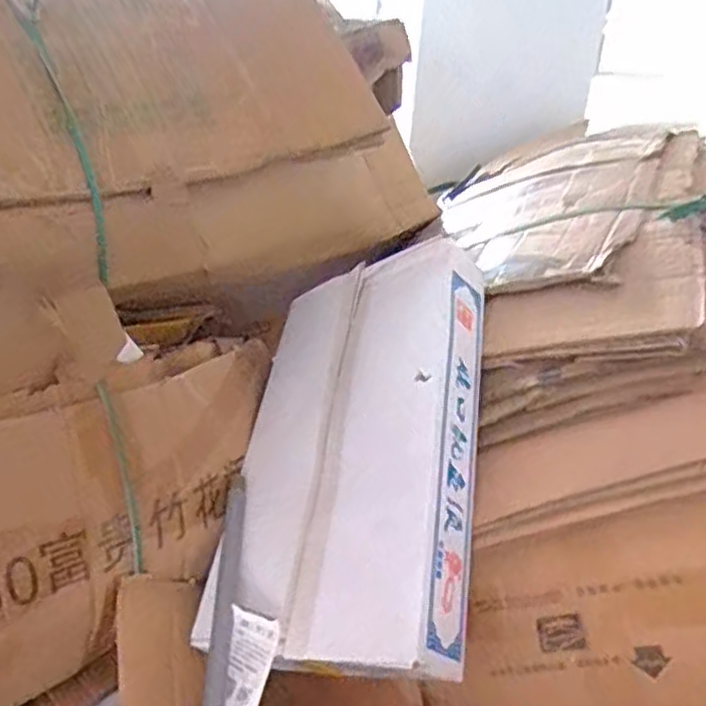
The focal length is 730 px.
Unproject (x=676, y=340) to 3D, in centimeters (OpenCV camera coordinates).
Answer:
(32.0, -1.2, 72.2)

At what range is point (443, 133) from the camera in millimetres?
1889

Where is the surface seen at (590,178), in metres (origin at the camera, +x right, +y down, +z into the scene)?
(0.349, -0.256, 1.072)

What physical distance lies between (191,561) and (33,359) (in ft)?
0.907

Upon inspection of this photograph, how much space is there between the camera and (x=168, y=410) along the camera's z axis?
2.465 ft

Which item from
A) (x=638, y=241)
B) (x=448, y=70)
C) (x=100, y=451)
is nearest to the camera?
(x=100, y=451)

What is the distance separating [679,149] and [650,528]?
0.665 metres

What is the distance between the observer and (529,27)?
5.801 ft

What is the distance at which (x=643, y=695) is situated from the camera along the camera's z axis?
64.5cm

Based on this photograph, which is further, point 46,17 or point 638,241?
point 638,241

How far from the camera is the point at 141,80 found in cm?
82.2

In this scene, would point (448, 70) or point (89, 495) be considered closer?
point (89, 495)

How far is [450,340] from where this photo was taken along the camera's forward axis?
0.772 m

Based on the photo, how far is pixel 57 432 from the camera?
0.672m

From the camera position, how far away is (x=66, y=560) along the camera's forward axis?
2.248 ft

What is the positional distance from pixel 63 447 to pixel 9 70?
0.378 meters

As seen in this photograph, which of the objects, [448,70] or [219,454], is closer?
[219,454]

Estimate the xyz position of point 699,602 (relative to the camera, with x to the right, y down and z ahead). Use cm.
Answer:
(30.1, 21.7, 63.5)

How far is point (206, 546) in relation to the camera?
79.9 centimetres

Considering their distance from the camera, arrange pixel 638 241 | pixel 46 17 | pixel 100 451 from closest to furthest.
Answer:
1. pixel 100 451
2. pixel 46 17
3. pixel 638 241

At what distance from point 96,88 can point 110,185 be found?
0.425 ft

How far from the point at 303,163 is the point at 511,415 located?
40.9 centimetres

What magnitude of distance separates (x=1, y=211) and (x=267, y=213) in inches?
12.93
